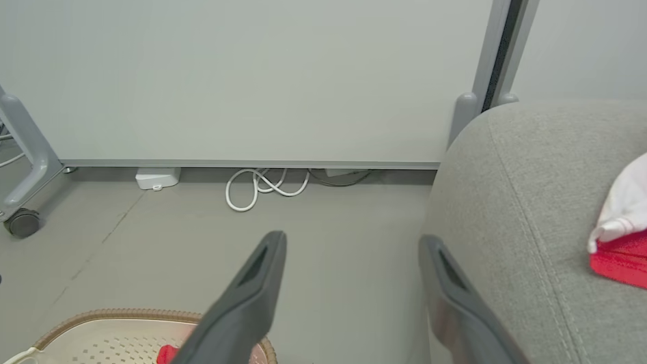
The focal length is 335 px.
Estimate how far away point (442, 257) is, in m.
0.09
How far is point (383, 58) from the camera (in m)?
0.60
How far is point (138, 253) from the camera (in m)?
0.67
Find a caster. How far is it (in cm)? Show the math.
Position in the image: (22, 221)
Edge pixels: (11, 233), (37, 212)
Span in pixels = √((37 − 11)² + (233 − 212)²) = 33 px
Actual span ≈ 6.6 cm
Depth = focal length × actual span ÷ span in pixels = 335 × 6.6 ÷ 33 = 67.0 cm
